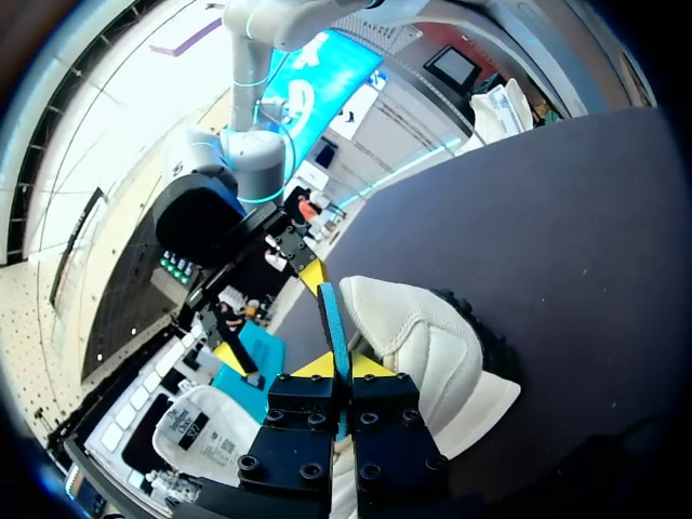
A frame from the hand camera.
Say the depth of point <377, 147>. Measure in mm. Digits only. 3981
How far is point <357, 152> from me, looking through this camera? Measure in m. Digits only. 4.386
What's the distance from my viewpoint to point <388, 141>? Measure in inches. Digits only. 145.0
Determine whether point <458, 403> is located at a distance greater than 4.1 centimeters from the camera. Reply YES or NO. YES
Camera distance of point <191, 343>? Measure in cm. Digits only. 561.1
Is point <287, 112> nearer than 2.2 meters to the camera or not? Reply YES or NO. YES
